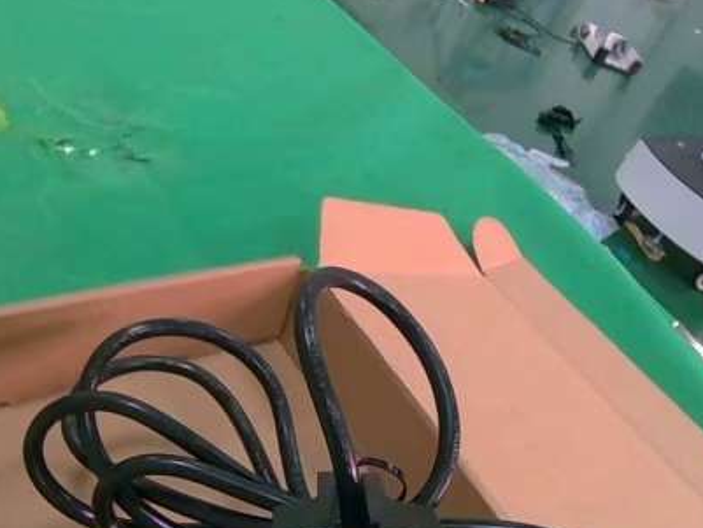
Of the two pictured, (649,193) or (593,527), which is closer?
(593,527)

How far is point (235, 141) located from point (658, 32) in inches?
182.70

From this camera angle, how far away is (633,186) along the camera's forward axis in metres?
2.148

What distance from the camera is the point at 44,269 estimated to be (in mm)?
358

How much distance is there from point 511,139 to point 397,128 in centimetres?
201.9

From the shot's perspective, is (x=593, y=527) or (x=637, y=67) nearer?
(x=593, y=527)

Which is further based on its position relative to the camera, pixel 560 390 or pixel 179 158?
pixel 179 158

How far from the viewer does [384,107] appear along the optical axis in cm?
64.0

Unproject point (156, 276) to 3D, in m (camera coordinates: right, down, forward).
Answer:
(-0.111, 0.007, 0.384)

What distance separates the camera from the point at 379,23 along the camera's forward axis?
3.019 meters

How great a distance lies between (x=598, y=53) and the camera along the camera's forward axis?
3612 millimetres

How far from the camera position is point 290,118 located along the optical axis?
1.861 feet

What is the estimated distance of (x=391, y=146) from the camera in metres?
0.591

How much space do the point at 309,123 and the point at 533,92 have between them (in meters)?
2.616

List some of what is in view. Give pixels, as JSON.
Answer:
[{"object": "cord", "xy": [169, 437]}]

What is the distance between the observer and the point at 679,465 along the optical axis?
41.5 centimetres

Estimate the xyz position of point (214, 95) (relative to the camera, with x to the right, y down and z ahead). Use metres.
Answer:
(-0.112, -0.138, 0.553)

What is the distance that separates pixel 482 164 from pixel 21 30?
0.404 metres
